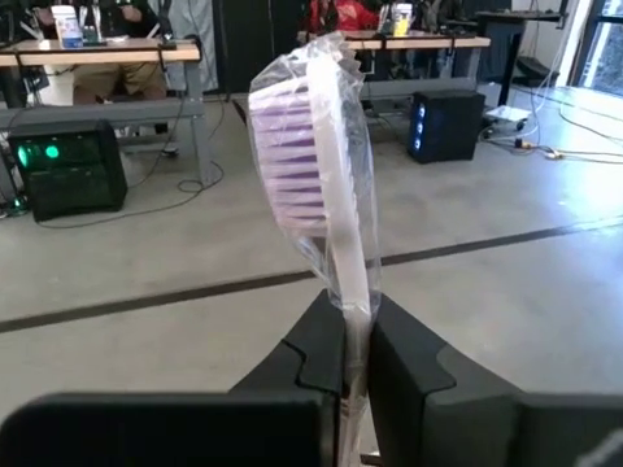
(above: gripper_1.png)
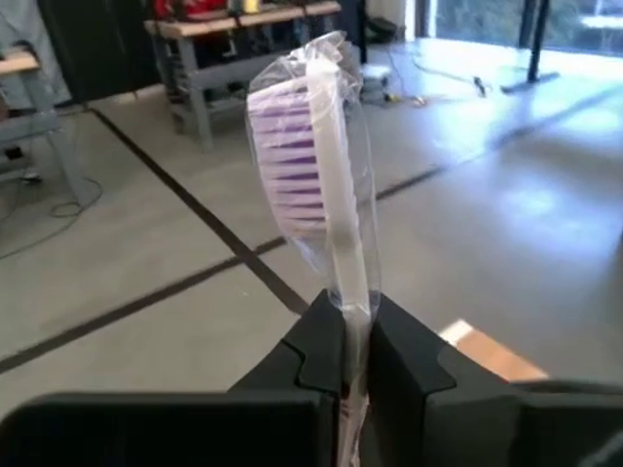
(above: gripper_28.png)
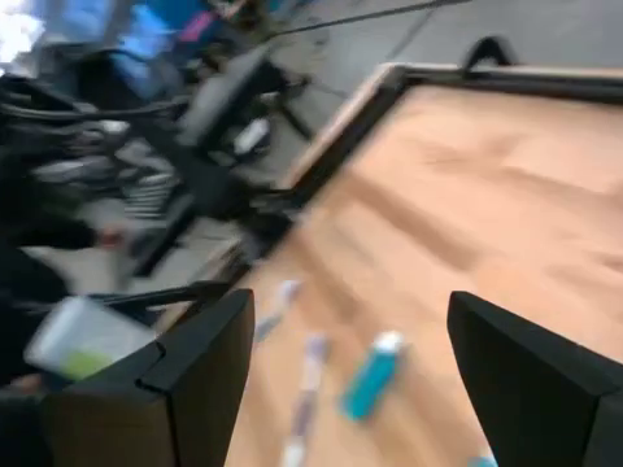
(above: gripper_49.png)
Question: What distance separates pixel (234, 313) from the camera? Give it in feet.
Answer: 0.3 ft

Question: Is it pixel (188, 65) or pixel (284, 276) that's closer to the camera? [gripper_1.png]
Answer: Pixel (284, 276)

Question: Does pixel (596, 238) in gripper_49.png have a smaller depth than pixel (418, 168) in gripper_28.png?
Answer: Yes

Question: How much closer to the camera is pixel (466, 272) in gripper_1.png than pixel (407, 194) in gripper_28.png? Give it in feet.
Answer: 1.1 ft

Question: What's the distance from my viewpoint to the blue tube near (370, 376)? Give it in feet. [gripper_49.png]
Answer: 1.4 ft

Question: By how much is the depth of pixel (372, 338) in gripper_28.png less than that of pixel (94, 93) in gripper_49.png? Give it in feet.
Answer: 1.8 ft

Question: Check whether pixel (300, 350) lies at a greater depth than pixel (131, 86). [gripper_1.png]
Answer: No

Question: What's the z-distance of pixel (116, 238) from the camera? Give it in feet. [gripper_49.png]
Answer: 4.5 ft

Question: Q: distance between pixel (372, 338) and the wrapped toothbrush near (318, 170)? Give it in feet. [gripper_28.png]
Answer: 0.1 ft

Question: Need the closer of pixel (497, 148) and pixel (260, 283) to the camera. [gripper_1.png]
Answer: Pixel (260, 283)

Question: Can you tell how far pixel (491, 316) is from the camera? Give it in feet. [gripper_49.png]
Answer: 0.3 ft

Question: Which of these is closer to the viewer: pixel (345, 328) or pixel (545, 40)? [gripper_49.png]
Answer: Pixel (345, 328)

